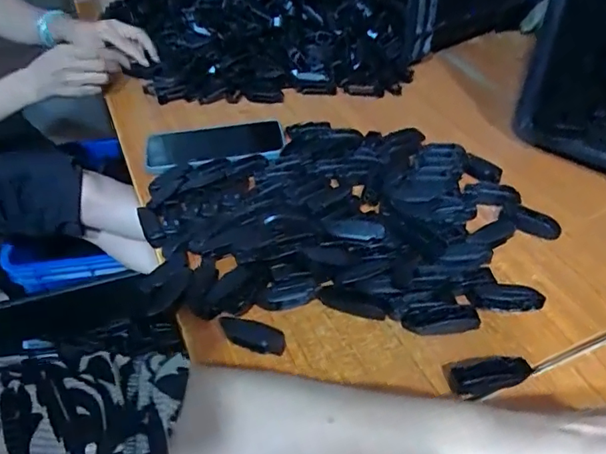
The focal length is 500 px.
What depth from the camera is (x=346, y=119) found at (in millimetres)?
683

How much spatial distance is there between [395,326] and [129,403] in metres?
0.219

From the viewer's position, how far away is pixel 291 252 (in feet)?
1.476

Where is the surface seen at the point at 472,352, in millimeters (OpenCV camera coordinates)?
(130, 97, 389)

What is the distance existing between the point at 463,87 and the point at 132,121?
0.479 m

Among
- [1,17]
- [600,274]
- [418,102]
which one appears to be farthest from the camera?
[1,17]

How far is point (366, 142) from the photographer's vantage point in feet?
1.945

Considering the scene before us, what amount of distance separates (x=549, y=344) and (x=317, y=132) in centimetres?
35.1

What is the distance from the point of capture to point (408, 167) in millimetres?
553

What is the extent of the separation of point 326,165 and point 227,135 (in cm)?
14.0

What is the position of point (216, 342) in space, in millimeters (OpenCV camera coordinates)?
(-71, 94, 413)

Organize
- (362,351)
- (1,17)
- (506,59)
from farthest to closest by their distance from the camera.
(506,59) > (1,17) > (362,351)

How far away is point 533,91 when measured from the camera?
0.571m

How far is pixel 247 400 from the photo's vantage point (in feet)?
0.921

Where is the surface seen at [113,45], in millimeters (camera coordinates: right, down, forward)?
(-278, -265, 739)

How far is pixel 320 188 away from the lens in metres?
0.541

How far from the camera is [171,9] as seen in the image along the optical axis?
0.859 metres

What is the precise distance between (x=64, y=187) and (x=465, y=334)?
652 mm

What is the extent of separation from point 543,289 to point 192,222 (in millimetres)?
332

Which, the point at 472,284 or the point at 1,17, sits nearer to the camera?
the point at 472,284

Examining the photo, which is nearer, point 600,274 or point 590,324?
point 590,324

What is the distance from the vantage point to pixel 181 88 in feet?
2.399
